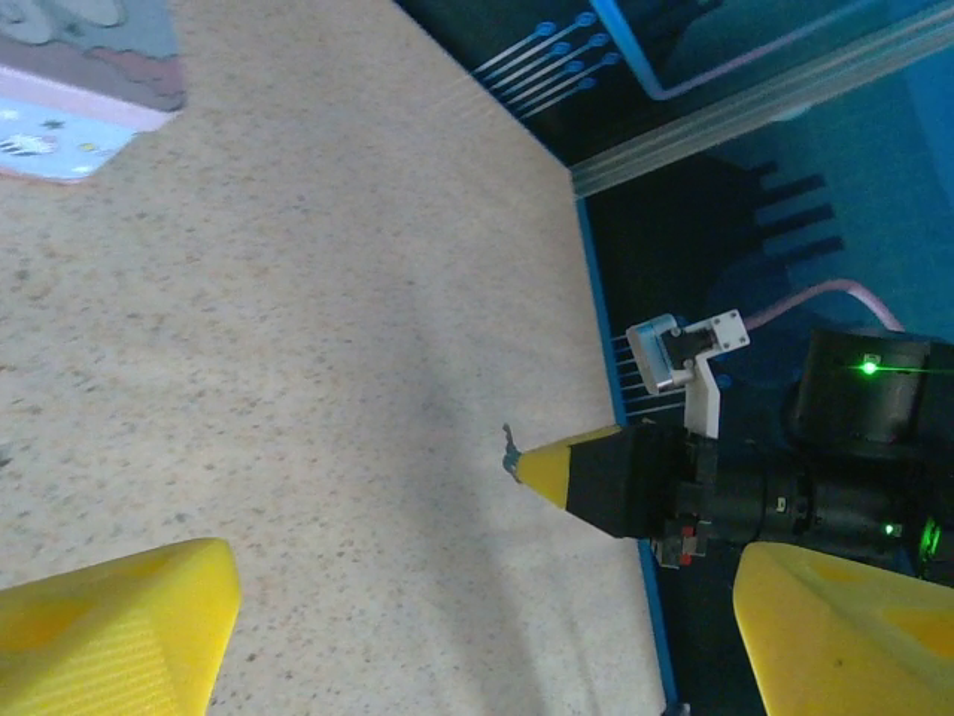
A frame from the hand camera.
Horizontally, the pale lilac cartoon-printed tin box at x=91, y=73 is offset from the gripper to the left.
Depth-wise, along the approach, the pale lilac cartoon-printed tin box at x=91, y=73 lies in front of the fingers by 14.6 centimeters.
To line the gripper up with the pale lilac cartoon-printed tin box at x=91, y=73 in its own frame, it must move 7.0 centimeters up.
